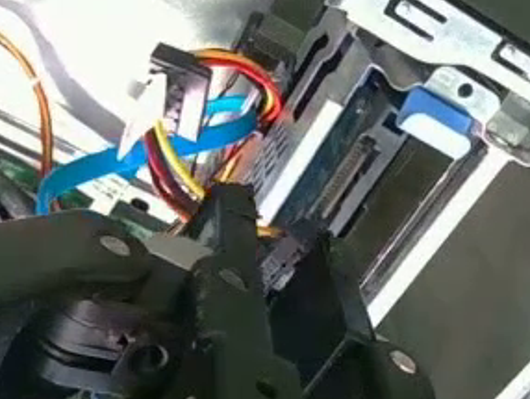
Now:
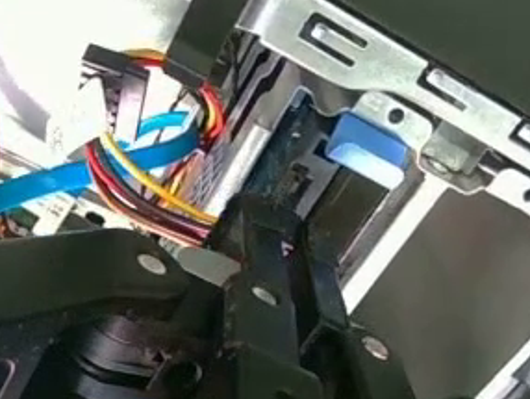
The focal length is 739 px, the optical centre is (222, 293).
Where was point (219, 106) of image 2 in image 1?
[276, 92]
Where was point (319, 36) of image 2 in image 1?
[402, 12]
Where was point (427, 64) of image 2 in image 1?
[501, 39]
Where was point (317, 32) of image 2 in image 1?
[401, 9]
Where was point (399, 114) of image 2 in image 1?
[468, 88]
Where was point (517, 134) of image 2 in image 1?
out of view
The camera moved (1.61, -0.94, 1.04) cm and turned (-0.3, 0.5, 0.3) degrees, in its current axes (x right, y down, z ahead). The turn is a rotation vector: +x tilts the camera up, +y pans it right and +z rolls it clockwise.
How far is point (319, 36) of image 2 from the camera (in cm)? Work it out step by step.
Match in image 1: (402, 12)
Lens distortion: small
Without the rotation = (402, 12) rotated by (0.3, -0.5, -0.3) degrees = (394, 7)
Disparity in x = 394 − 319 = 75 px
Pixels from centre = 394 − 222 = 172 px
Depth = (focal length × move right − pixels from centre × move ahead) ÷ disparity = (739 × 1.61 − 172 × 1.04) ÷ 75 = (1189.79 − 178.88) ÷ 75 = 1010.91 ÷ 75 = 13.5 cm
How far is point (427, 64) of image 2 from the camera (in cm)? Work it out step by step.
Match in image 1: (501, 39)
Lens distortion: small
Without the rotation = (501, 39) rotated by (0.3, -0.5, -0.3) degrees = (493, 34)
Disparity in x = 493 − 427 = 66 px
Pixels from centre = 493 − 222 = 271 px
Depth = (focal length × move right − pixels from centre × move ahead) ÷ disparity = (739 × 1.61 − 271 × 1.04) ÷ 66 = (1189.79 − 281.84) ÷ 66 = 907.95 ÷ 66 = 13.8 cm
